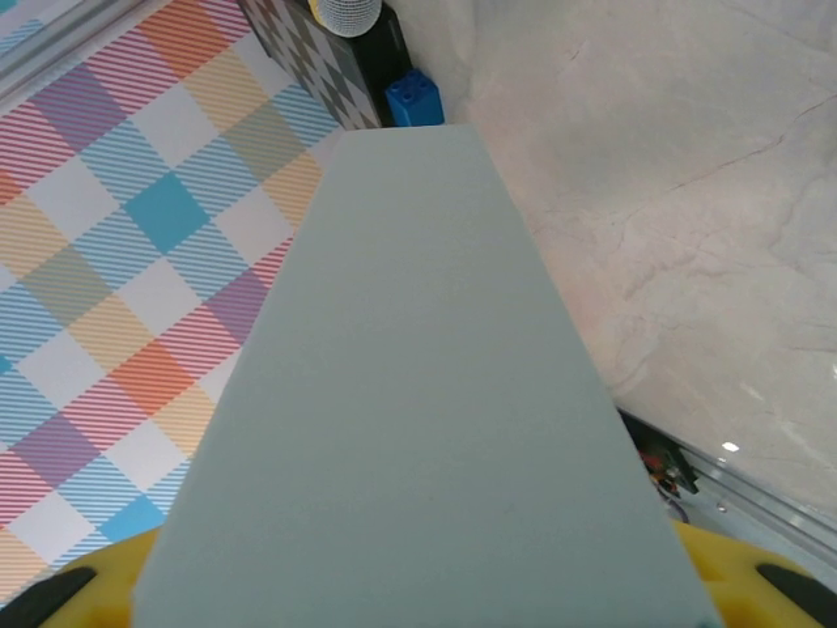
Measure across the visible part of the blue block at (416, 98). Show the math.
Real size ≈ 4.1 cm
Endpoints: (390, 106), (438, 93)
Apparent size = √((438 − 390)² + (106 − 93)²) = 50 px
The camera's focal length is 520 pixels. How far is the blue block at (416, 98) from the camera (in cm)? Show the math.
Depth = focal length × real size / apparent size = 520 × 4.1 / 50 = 42.6 cm
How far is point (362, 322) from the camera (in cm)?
8.4
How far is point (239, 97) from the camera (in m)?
0.738
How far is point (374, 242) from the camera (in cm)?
10.6
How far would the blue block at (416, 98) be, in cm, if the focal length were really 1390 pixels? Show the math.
Depth = focal length × real size / apparent size = 1390 × 4.1 / 50 = 114.0 cm
